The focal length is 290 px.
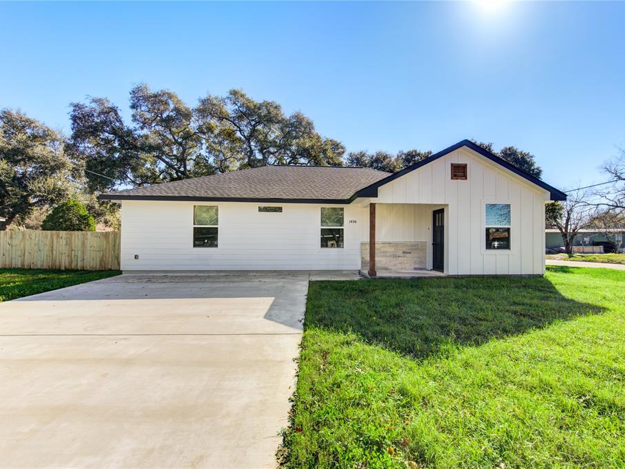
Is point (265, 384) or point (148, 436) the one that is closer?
point (148, 436)

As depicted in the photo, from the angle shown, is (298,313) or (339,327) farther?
(298,313)

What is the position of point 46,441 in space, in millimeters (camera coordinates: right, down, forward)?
(-1885, 1471, 2109)

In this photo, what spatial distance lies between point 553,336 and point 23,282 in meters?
12.0

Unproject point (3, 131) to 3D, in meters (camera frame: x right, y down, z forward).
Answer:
(-22.92, -7.71, 22.17)

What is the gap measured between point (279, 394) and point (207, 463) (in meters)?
0.88

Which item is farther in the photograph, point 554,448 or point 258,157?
point 258,157

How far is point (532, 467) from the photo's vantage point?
5.79ft

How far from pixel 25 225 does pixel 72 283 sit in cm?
2421

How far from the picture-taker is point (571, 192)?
21539 millimetres

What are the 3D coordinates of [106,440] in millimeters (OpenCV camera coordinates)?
(-1474, 1475, 2117)

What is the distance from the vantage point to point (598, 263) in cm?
1408

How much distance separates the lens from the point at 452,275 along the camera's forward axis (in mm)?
8601

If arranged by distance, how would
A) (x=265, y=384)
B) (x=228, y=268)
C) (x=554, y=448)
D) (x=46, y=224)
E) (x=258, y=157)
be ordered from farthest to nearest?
(x=258, y=157), (x=46, y=224), (x=228, y=268), (x=265, y=384), (x=554, y=448)

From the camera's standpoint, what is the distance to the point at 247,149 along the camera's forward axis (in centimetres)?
2390

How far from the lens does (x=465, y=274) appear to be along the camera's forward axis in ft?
28.3

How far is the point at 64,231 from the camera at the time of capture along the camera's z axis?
11.8 meters

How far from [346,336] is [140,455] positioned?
2.51 metres

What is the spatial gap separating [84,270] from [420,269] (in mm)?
12527

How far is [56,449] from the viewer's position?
2.04 metres

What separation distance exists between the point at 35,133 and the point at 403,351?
31.2 meters

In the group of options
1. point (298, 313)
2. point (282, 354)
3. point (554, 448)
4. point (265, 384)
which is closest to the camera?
point (554, 448)

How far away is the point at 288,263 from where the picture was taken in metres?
9.93
